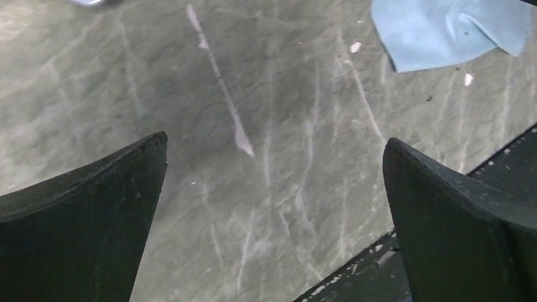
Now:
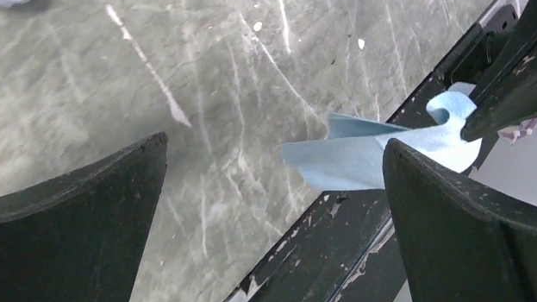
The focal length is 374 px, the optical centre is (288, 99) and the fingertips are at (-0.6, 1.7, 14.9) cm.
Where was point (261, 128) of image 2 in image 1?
[329, 166]
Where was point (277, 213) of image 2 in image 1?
[322, 257]
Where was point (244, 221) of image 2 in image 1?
[286, 261]
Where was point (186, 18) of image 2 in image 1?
[275, 29]
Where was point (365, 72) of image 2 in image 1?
[462, 114]
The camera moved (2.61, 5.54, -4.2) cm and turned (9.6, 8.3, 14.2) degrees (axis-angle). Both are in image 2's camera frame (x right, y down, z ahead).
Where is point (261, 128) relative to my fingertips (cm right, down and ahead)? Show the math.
Same point in image 1: (329, 166)
Lens distortion: small
Corrected for the turn = (329, 166) rotated by (-9.6, -8.3, -14.2) degrees = (299, 226)
Parallax in y = 226 - 128 = 98 px
Pixels from centre = 226 - 99 = 127 px
Depth = (focal length · move down - pixels from centre · move ahead) / parallax = (374 · 5.54 - 127 · (-4.2)) / 98 = (2071.96 - (-533.4)) / 98 = 2605.36 / 98 = 26.6 cm
Right of the camera = (x - centre x) · depth / focal length = (261 - 288) · 26.6 / 374 = -1.9 cm
Down from the camera = (y - centre y) · depth / focal length = (128 - 99) · 26.6 / 374 = 2.1 cm
Offset = (right, down, depth) - fingertips = (-1.9, 2.1, 26.6) - (-0.6, 1.7, 14.9) = (-1.3, 0.4, 11.7) cm
Is that point where the fingertips would close? no
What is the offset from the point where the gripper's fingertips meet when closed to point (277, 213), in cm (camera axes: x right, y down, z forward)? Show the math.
Same point in image 1: (322, 257)
Lens distortion: small
Corrected for the turn = (322, 257) rotated by (-9.6, -8.3, -14.2) degrees = (318, 327)
Parallax in y = 327 - 213 = 114 px
Pixels from centre = 327 - 99 = 228 px
Depth = (focal length · move down - pixels from centre · move ahead) / parallax = (374 · 5.54 - 228 · (-4.2)) / 114 = (2071.96 - (-957.6)) / 114 = 3029.56 / 114 = 26.6 cm
Right of the camera = (x - centre x) · depth / focal length = (277 - 288) · 26.6 / 374 = -0.8 cm
Down from the camera = (y - centre y) · depth / focal length = (213 - 99) · 26.6 / 374 = 8.1 cm
Offset = (right, down, depth) - fingertips = (-0.8, 8.1, 26.6) - (-0.6, 1.7, 14.9) = (-0.2, 6.4, 11.7) cm
Is that point where the fingertips would close? no
